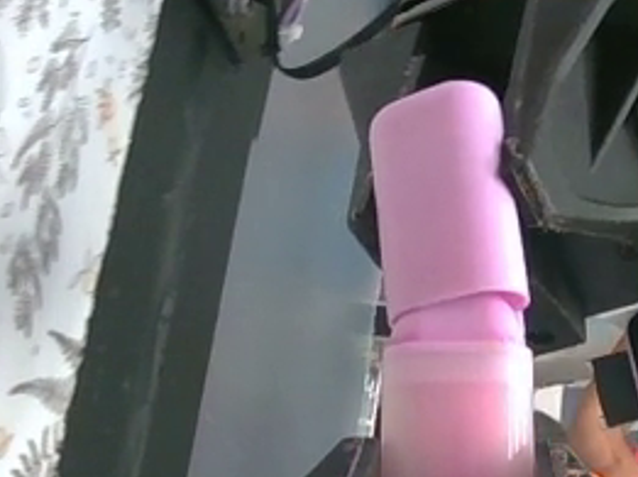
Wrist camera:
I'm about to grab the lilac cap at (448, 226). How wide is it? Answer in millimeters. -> 21
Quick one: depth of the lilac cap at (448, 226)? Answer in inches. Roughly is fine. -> 6
